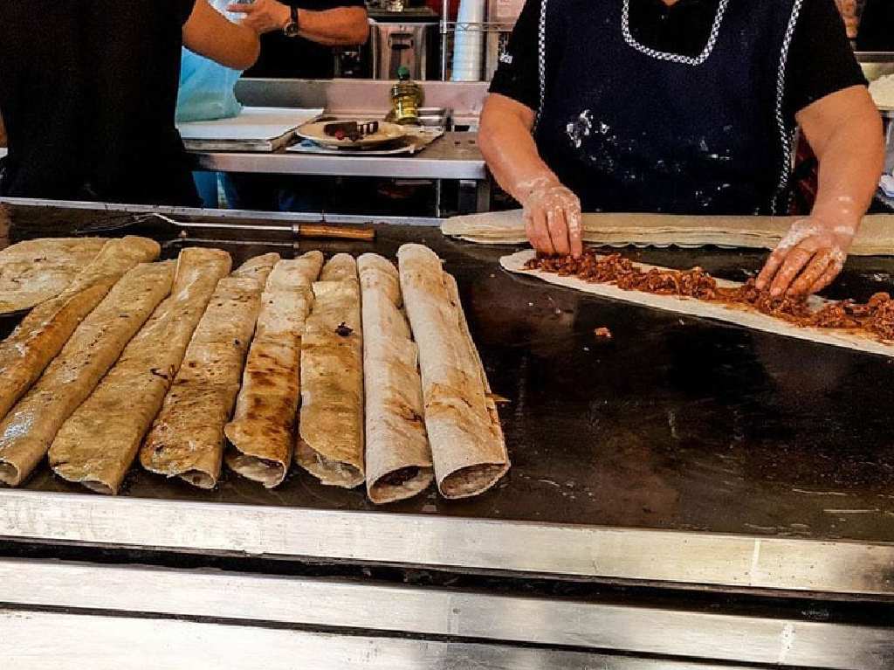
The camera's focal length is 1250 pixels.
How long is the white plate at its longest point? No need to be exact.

Roughly 0.2 meters.

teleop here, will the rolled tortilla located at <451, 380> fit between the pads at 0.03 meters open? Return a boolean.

False

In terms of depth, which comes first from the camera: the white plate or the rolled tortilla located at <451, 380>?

The rolled tortilla.

